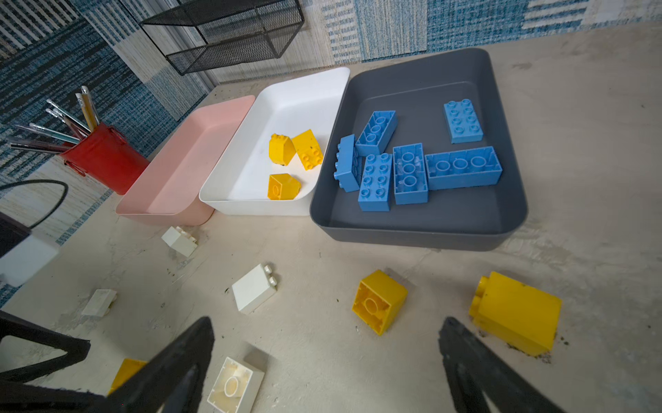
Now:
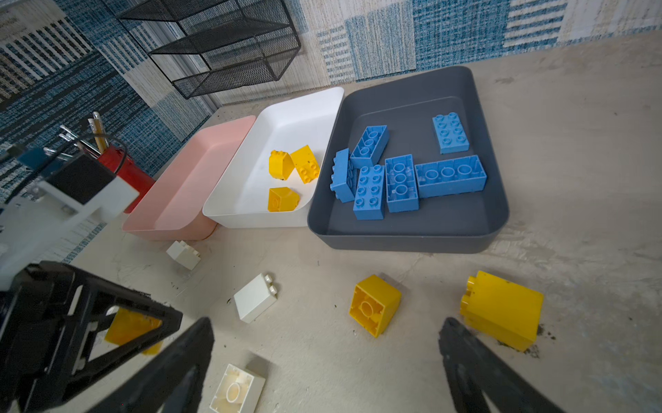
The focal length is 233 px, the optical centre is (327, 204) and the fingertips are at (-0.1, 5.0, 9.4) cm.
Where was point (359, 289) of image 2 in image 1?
[364, 285]
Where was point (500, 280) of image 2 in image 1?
[515, 282]
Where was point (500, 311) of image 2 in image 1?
[514, 315]
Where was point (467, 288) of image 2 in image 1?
[478, 289]
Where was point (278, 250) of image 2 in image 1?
[278, 239]
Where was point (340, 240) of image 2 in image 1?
[344, 232]
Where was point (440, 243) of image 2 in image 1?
[451, 240]
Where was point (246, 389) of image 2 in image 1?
[245, 383]
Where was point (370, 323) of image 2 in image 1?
[374, 320]
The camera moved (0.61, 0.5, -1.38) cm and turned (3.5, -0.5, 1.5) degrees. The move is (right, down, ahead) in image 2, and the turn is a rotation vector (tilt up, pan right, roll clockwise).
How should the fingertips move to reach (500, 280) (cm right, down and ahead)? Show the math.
Match in image 1: (515, 282)
Lens distortion: small
Corrected for the turn = (515, 282) rotated by (-3.5, 0.5, -1.5) degrees = (525, 294)
Parallax in x = 525 − 500 = 25 px
Pixels from centre = 525 − 327 = 198 px
Depth = (focal length × move right − pixels from centre × move ahead) ÷ parallax = (233 × 0.61 − 198 × (-1.38)) ÷ 25 = (142.13 − (-273.24)) ÷ 25 = 415.37 ÷ 25 = 16.6 cm
Right of the camera ≈ 12.3 cm
Down from the camera ≈ 5.1 cm
Offset = (right, down, depth) − fingertips = (12.3, 5.1, 16.6) − (-0.1, 5.0, 9.4) = (12.4, 0.1, 7.2) cm
Between the fingers? no
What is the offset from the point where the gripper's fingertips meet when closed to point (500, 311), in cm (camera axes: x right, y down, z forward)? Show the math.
Match in image 1: (514, 315)
Lens distortion: small
Corrected for the turn = (514, 315) rotated by (-3.5, 0.5, -1.5) degrees = (526, 329)
Parallax in x = 526 − 500 = 26 px
Pixels from centre = 526 − 327 = 199 px
Depth = (focal length × move right − pixels from centre × move ahead) ÷ parallax = (233 × 0.61 − 199 × (-1.38)) ÷ 26 = (142.13 − (-274.62)) ÷ 26 = 416.75 ÷ 26 = 16.0 cm
Right of the camera ≈ 11.9 cm
Down from the camera ≈ 6.9 cm
Offset = (right, down, depth) − fingertips = (11.9, 6.9, 16.0) − (-0.1, 5.0, 9.4) = (12.0, 1.9, 6.6) cm
Between the fingers? no
